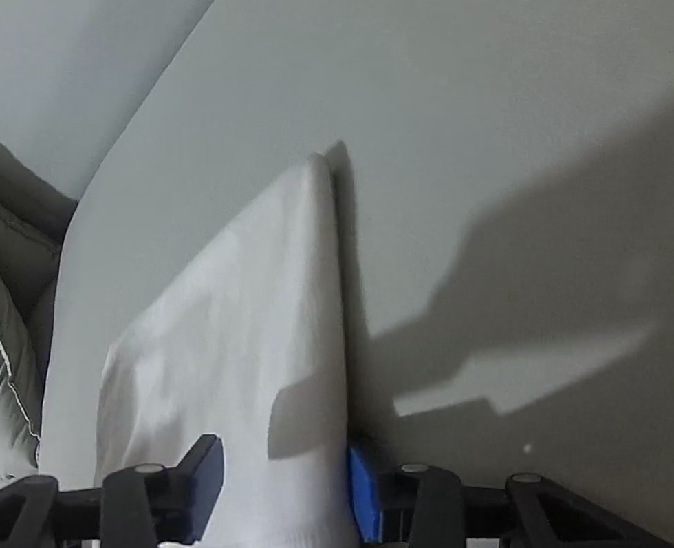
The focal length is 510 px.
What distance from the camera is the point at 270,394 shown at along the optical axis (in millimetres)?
162

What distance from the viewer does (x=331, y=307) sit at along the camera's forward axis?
0.169 m

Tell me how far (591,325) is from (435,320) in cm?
4.6

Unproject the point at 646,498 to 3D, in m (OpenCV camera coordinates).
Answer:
(0.064, 0.043, 0.083)

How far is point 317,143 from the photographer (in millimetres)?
215

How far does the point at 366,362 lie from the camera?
0.156m

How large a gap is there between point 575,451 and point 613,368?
2.0cm

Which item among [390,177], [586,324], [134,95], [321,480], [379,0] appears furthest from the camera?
[134,95]

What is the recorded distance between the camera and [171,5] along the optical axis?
0.424 metres

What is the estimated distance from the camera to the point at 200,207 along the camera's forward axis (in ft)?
0.963

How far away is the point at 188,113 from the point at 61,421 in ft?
1.145

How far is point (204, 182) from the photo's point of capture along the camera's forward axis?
300mm

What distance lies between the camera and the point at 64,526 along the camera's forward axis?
2.91 inches

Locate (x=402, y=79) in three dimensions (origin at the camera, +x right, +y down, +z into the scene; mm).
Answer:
(25, -72, 181)

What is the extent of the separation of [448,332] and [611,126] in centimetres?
7.0

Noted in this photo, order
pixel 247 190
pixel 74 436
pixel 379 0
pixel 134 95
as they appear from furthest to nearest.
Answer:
1. pixel 134 95
2. pixel 74 436
3. pixel 247 190
4. pixel 379 0

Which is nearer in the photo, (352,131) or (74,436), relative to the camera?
(352,131)

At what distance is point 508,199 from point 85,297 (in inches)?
18.01

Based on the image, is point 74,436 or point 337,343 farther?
point 74,436

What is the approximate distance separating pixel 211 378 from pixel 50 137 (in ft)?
1.845

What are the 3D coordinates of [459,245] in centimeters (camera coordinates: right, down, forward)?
(3.4, -0.8, 14.0)

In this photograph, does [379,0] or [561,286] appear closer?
[561,286]

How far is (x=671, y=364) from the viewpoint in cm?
8.8
